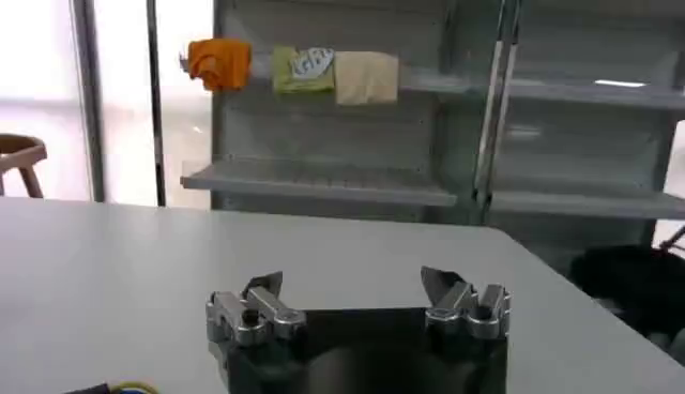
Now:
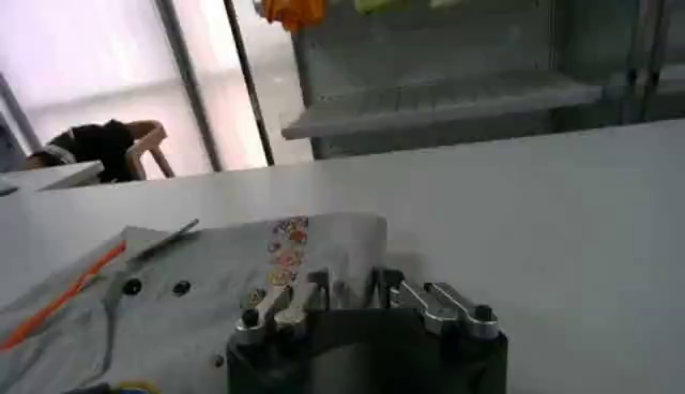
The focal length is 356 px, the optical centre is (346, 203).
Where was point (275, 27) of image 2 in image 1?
[196, 83]
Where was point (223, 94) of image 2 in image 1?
[126, 130]
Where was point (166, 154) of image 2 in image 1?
[39, 176]
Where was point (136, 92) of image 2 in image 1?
[21, 103]
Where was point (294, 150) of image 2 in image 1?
[192, 198]
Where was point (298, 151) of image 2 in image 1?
[195, 199]
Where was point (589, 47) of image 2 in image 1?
[452, 164]
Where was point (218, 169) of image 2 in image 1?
[100, 204]
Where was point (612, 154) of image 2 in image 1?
[433, 243]
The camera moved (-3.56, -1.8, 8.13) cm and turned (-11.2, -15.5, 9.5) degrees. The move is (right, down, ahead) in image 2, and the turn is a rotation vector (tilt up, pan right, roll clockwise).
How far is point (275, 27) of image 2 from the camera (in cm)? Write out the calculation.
Same point in image 1: (196, 83)
Lens distortion: small
With the camera's turn undone = (196, 83) rotated by (11.2, 15.5, -9.5) degrees = (270, 32)
Shift in x = 270 - 275 = -5 px, too small to triangulate
Estimated depth ≈ 154.2 cm
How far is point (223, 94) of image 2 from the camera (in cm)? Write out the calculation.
Same point in image 1: (126, 130)
Lens distortion: small
With the camera's turn undone = (126, 130) rotated by (11.2, 15.5, -9.5) degrees = (222, 95)
Shift in x = 222 - 223 = -1 px, too small to triangulate
Estimated depth ≈ 177.7 cm
